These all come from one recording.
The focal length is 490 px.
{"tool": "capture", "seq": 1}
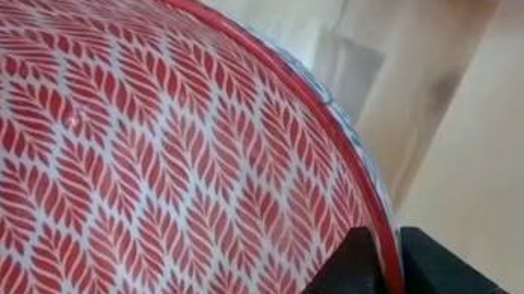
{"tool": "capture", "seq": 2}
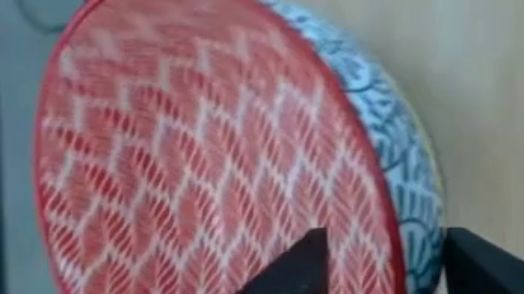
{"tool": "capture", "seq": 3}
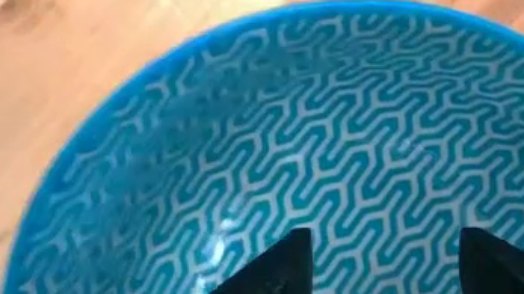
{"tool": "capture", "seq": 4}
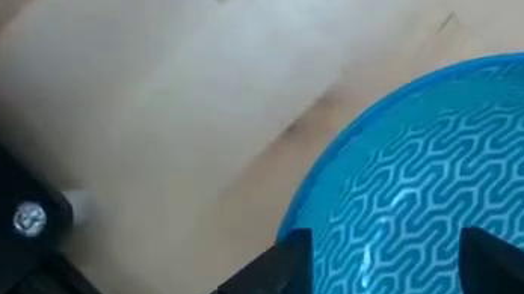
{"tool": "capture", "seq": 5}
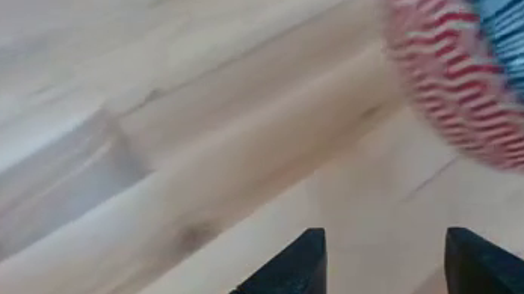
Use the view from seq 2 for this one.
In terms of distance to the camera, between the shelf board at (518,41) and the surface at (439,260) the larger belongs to the shelf board at (518,41).
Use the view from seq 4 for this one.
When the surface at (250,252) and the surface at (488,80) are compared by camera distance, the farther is the surface at (250,252).
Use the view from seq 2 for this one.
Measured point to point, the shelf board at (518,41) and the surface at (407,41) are 4.4 centimetres apart.
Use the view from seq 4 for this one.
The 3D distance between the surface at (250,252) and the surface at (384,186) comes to 7.4 centimetres.
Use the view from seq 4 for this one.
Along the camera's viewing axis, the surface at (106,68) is 19.1 centimetres out.
